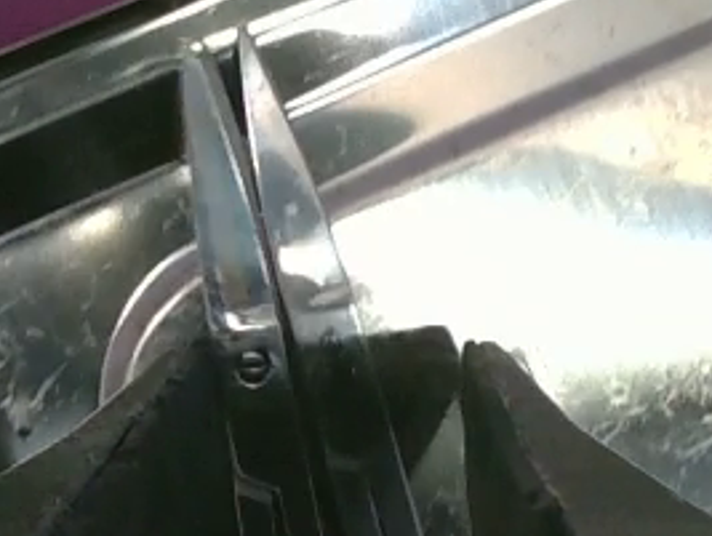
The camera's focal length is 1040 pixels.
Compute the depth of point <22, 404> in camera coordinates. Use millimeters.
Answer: 153 mm
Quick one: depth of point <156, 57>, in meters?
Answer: 0.153 m
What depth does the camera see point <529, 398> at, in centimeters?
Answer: 11.8 cm
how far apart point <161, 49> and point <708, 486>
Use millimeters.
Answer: 109 mm
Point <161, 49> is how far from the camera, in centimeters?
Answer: 15.2 cm
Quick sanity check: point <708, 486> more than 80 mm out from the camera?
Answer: yep
